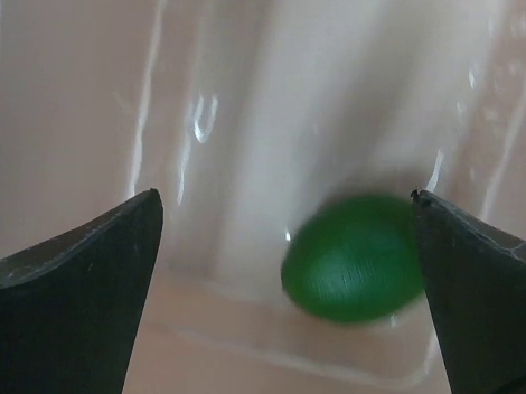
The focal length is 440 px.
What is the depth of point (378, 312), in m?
0.22
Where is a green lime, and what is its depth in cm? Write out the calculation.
Position in the image: (350, 265)
Opposite edges: (340, 202), (358, 323)
Apparent span = √((358 - 340)² + (323 - 202)²) = 122 px
Real span ≈ 6.2 cm
Depth = focal length × real span / apparent span = 440 × 6.2 / 122 = 22.4 cm
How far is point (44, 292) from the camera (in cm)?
7.8
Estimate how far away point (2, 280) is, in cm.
7.5
